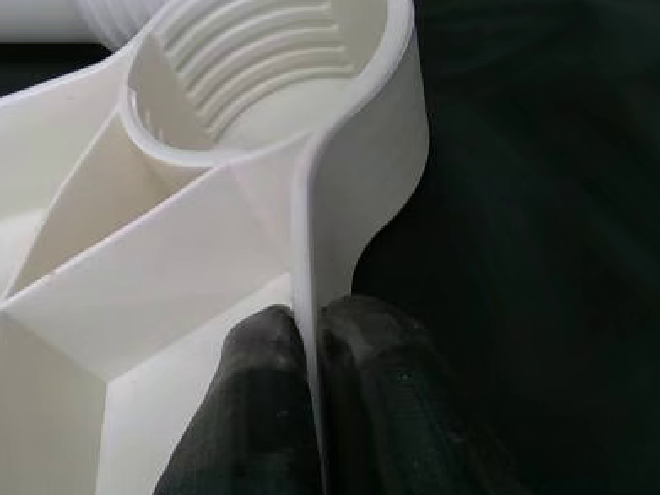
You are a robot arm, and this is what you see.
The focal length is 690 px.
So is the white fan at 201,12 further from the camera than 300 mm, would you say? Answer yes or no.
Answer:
I don't see the white fan anywhere in the frame.
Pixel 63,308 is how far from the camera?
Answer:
130 mm.
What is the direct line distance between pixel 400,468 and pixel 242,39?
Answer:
108 mm.
